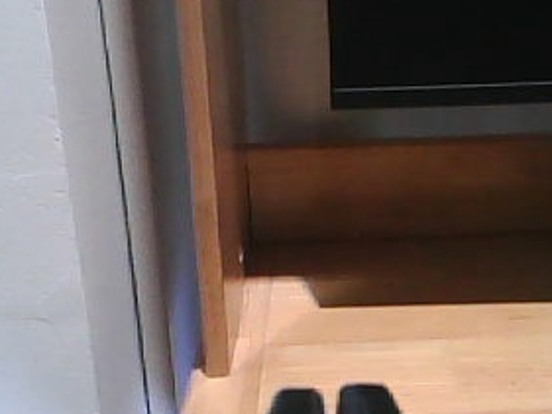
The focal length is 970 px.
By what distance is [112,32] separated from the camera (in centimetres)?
64.8

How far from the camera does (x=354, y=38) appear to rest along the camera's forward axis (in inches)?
22.49

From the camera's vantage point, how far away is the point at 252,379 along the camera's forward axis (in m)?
0.586

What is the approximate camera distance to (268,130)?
796mm

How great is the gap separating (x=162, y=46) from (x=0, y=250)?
0.237 metres

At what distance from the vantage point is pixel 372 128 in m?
0.782

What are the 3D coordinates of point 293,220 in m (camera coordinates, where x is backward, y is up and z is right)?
(-0.790, -0.012, 0.015)

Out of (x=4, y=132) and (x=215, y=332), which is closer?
(x=4, y=132)

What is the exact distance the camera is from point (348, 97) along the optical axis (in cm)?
58.1

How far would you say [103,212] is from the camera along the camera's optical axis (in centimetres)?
61.7

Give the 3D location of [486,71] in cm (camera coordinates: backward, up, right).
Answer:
(-57.1, 8.0, 12.5)

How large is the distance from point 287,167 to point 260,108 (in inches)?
2.21

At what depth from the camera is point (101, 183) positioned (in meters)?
0.614

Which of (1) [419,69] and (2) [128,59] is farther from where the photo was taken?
(2) [128,59]

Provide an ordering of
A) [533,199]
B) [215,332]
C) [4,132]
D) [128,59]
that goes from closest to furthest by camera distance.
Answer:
[4,132], [215,332], [128,59], [533,199]

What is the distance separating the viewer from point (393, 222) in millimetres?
785

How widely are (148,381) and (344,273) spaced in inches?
6.57

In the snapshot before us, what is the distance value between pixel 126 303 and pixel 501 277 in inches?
10.69

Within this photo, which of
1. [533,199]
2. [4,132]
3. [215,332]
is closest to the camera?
[4,132]

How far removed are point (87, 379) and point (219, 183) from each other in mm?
144

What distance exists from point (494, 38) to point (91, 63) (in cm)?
24.4

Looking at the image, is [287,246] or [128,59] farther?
[287,246]

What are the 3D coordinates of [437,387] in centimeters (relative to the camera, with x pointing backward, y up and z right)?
(-56.7, -10.7, 9.5)
